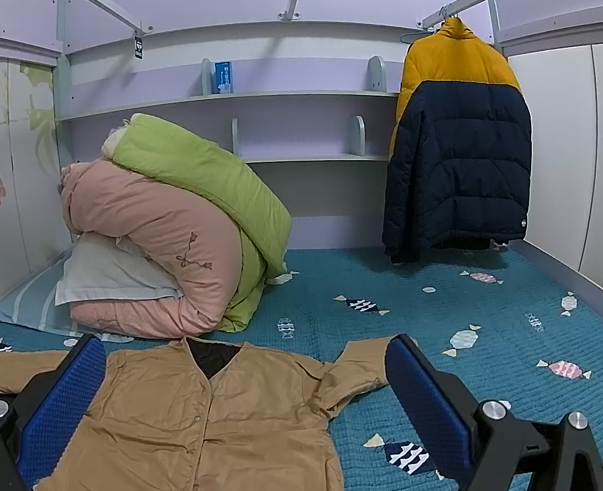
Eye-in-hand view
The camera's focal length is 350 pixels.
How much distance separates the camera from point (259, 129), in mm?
It's roughly 1258 mm from the lens.

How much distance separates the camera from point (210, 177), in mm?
It's roughly 910 mm from the lens.

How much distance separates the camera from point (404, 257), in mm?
It's roughly 1212 mm from the lens.

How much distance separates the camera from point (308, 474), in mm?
It's roughly 463 mm from the lens.

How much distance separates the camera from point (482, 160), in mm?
It's roughly 1058 mm from the lens.

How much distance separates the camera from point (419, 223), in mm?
It's roughly 1085 mm from the lens.

